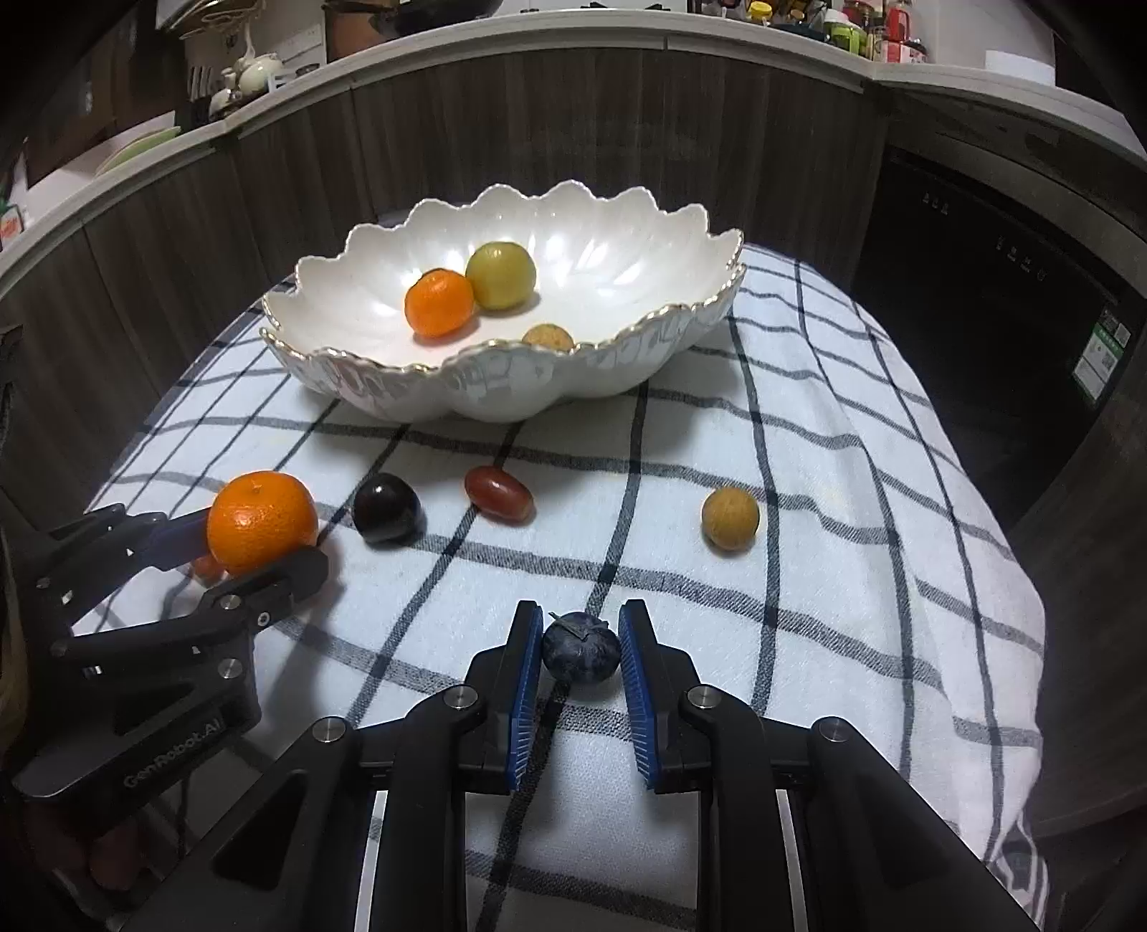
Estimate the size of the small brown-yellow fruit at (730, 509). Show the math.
Physical size ≈ 2.3 cm
Opposite edges: (730, 487), (730, 550)
Size in the image = 550 − 487 = 63 px
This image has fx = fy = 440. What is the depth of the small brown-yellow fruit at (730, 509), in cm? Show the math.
Distance = focal length × physical size ÷ size in the image = 440 × 2.3 ÷ 63 = 16.1 cm
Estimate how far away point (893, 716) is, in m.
0.102
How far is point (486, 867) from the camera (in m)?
0.089
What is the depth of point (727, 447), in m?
0.192
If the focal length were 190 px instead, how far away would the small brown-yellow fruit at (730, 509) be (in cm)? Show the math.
Distance = focal length × physical size ÷ size in the image = 190 × 2.3 ÷ 63 = 6.9 cm
